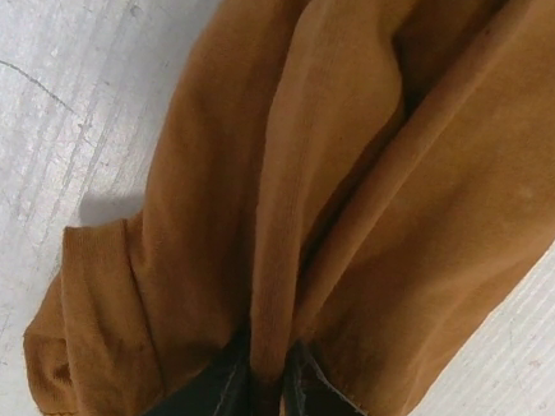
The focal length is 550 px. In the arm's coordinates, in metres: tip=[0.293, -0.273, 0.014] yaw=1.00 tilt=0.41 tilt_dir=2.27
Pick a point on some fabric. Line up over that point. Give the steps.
Fabric: pixel (412, 105)
Going straight down, the gripper lands at: (267, 338)
Offset right in the image ≈ 0.030 m
Offset up in the image ≈ 0.064 m
Image right, in the arm's axes = (cos(yaw), sin(yaw)) = (cos(1.00), sin(1.00)) = (0.540, 0.841)
Image up, in the arm's axes = (-sin(yaw), cos(yaw)) = (-0.841, 0.540)
Move = offset right * image right + offset up * image up = 0.030 * (0.540, 0.841) + 0.064 * (-0.841, 0.540) = (-0.038, 0.060) m
Goal = tip + move = (0.293, -0.273) + (-0.038, 0.060) = (0.255, -0.213) m
Length of the move = sqrt((-0.038)^2 + 0.060^2) = 0.071 m
Lined up already (within 0.02 m)? 0.071 >= 0.02, so no
